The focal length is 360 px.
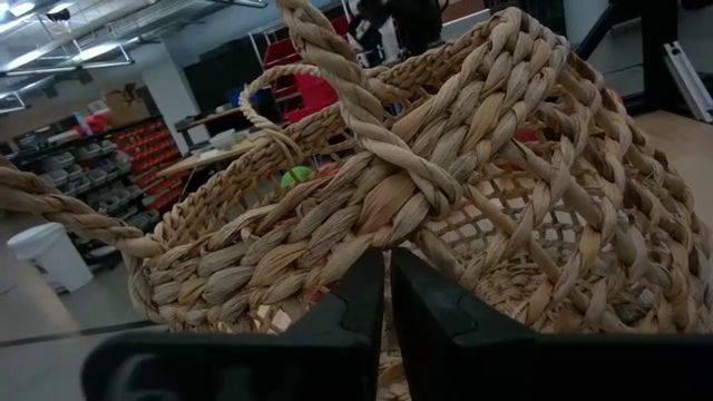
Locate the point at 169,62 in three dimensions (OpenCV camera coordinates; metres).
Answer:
(-2.514, -1.861, 4.743)

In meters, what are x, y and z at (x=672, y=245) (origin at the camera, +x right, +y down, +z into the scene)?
(0.115, 0.016, 0.131)

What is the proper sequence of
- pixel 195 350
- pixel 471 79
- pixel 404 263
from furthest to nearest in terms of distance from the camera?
pixel 471 79
pixel 404 263
pixel 195 350

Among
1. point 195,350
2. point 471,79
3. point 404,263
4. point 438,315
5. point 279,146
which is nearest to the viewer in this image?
point 195,350

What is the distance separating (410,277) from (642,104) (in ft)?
2.477

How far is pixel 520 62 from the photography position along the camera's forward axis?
12.8 centimetres

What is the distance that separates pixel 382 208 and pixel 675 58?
0.723m

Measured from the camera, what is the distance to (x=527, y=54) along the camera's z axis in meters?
0.130

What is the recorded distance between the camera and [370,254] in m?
0.098

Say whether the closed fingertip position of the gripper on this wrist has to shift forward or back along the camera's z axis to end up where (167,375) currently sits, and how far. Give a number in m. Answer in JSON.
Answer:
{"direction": "back", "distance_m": 0.076}

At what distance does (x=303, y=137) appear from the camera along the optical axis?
0.938 feet

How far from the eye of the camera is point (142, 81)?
4.765 metres

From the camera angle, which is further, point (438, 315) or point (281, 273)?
point (281, 273)

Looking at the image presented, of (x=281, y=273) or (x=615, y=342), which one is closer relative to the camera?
(x=615, y=342)

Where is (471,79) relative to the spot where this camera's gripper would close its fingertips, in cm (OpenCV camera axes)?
(2.9, -6.2, 1.5)

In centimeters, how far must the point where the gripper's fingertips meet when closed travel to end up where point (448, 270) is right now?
1.7

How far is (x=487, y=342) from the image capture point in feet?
0.182

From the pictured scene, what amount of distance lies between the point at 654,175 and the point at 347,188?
4.77 inches

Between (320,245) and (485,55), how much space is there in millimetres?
87

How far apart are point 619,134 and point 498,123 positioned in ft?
0.193

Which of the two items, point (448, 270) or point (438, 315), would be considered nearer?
point (438, 315)

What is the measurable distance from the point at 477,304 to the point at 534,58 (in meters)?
0.102

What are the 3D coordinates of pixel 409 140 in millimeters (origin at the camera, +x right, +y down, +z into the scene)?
(16, -19, 112)

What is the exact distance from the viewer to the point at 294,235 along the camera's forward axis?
0.112m

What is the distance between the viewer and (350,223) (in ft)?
0.346

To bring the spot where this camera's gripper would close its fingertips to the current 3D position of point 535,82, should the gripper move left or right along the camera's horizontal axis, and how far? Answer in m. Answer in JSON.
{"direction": "right", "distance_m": 0.052}

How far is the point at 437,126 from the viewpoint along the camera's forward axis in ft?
0.367
